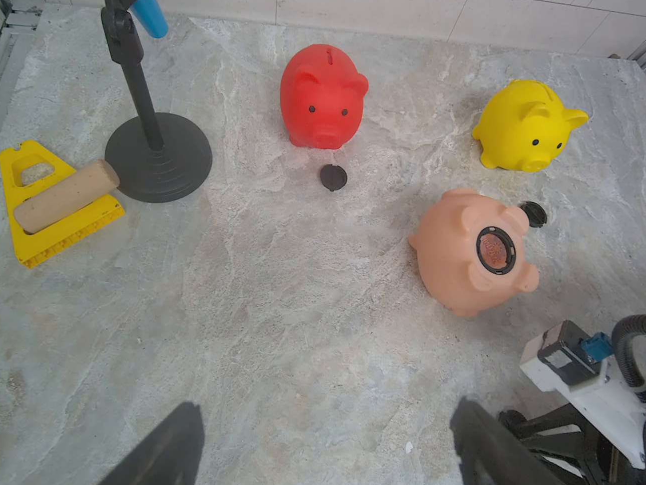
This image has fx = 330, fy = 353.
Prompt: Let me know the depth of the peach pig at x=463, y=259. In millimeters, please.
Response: 316 mm

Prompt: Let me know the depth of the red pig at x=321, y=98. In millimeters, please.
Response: 364 mm

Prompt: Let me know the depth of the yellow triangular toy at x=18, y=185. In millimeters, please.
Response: 336 mm

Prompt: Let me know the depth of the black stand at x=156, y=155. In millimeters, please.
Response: 366 mm

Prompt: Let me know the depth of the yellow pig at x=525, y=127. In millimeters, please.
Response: 422 mm

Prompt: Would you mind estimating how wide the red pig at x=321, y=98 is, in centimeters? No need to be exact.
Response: 10 cm

